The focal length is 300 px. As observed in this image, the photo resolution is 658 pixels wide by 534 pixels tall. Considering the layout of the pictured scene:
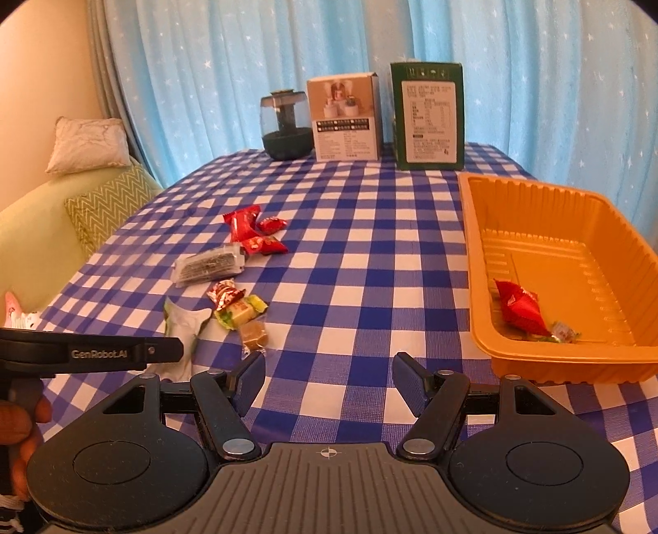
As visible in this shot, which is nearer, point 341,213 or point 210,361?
point 210,361

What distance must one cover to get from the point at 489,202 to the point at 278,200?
1.019 feet

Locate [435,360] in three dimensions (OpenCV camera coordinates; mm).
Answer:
(80, 57, 212)

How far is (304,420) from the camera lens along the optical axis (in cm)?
18.9

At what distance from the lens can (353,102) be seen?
534 millimetres

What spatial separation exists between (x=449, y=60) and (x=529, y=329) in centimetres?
76.4

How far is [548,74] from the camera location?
0.494 metres

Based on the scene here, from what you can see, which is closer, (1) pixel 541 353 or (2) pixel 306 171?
(1) pixel 541 353

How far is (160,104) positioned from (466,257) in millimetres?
1415

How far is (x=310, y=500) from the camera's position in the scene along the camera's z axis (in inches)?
1.66

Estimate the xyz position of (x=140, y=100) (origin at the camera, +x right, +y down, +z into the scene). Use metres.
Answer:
(-0.889, -0.872, 1.081)

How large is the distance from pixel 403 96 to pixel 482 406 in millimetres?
511

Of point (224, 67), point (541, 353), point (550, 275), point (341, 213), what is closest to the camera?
point (541, 353)

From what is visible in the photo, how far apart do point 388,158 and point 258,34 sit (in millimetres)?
666

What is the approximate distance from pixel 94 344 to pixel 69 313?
30.8 centimetres

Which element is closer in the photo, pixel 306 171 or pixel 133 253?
pixel 133 253

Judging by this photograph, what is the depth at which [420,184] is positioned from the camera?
45.7 cm

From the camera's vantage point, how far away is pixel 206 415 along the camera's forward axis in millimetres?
67

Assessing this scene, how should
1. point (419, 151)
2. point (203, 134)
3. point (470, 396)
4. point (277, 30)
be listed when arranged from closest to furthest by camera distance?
point (470, 396)
point (419, 151)
point (277, 30)
point (203, 134)

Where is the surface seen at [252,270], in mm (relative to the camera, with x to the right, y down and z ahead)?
(-82, -14, 334)

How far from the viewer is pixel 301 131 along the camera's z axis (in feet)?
2.180

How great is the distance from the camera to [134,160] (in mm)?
1270

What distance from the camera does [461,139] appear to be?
46.8 centimetres
